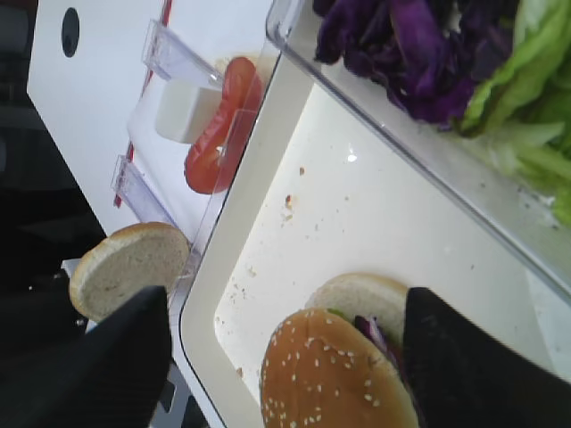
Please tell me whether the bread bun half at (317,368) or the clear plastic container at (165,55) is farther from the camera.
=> the clear plastic container
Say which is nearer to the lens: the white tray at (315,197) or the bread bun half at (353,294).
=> the bread bun half
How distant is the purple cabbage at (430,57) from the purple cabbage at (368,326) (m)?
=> 0.12 m
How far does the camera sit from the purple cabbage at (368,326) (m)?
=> 0.20 m
